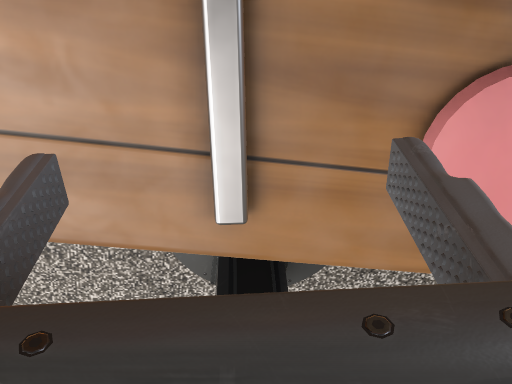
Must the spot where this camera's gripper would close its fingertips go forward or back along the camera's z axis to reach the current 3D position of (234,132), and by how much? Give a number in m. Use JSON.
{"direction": "forward", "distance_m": 0.065}

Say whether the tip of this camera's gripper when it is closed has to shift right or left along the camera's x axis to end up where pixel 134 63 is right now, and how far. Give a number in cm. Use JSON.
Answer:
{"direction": "left", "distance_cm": 4.7}

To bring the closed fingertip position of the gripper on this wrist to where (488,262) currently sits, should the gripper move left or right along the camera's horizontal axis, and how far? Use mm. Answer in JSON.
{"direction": "right", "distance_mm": 60}

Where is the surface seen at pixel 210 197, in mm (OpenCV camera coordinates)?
(-25, 3, 261)

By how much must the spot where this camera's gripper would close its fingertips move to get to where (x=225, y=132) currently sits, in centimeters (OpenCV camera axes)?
(-0.5, -2.1, 6.5)

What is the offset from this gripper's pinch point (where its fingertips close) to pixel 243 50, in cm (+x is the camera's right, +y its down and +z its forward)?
(0.4, -5.5, 4.7)

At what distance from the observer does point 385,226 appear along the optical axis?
10.82 inches

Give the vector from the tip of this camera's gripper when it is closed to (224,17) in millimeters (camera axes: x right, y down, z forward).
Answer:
(-3, -67, 38)

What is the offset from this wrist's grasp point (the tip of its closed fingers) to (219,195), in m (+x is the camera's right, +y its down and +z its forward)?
(-0.009, 0.009, 0.083)

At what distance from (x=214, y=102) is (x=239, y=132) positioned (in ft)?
0.062

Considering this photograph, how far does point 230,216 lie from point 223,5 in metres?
0.106

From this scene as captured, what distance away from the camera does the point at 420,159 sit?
14.4 cm

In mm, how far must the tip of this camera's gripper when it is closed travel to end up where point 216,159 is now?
73

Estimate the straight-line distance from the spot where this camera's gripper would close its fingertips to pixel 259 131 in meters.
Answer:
0.083

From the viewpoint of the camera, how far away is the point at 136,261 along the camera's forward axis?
1.347 metres

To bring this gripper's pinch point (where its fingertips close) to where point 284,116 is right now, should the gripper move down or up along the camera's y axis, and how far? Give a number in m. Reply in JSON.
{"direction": "up", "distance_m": 0.031}

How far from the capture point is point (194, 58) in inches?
8.74

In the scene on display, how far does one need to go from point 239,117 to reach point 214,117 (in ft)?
0.039

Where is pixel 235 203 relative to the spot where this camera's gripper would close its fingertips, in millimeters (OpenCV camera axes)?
(-1, 13, 86)

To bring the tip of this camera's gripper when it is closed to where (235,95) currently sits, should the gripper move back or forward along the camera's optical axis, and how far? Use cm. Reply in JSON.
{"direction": "forward", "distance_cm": 5.6}
